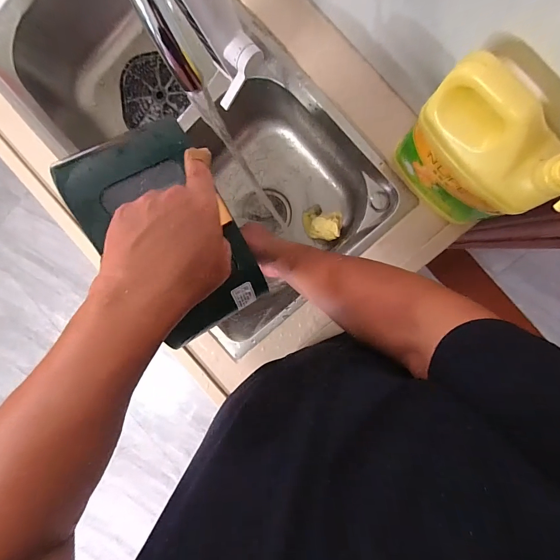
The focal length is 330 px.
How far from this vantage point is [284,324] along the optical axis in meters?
0.553

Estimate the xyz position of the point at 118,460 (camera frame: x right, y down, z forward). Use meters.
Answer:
(-0.788, 0.879, 1.578)

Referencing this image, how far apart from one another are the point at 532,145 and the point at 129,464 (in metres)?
1.906

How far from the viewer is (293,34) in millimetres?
510

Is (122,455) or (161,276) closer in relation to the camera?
(161,276)

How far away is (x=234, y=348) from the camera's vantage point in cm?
57.2

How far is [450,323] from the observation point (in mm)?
270

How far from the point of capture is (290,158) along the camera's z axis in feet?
2.351

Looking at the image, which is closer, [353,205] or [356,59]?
[356,59]

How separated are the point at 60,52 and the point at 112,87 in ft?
0.378

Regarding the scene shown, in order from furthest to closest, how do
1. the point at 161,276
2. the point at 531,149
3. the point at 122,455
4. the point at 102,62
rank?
1. the point at 122,455
2. the point at 102,62
3. the point at 531,149
4. the point at 161,276

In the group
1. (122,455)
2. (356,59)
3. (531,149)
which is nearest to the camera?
(531,149)

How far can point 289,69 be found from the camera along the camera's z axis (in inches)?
20.23

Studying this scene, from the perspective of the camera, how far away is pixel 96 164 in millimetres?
326

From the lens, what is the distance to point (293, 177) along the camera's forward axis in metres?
0.729

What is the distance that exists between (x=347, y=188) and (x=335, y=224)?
0.079m

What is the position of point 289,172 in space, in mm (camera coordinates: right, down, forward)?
(22, -240, 727)

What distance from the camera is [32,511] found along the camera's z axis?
8.91 inches

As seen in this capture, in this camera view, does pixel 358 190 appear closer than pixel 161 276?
No

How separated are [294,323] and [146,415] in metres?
1.420

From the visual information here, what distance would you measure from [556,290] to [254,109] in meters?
1.319

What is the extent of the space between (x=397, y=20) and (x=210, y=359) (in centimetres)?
54.9

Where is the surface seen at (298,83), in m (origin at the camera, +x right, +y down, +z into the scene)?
(0.028, -0.311, 0.518)
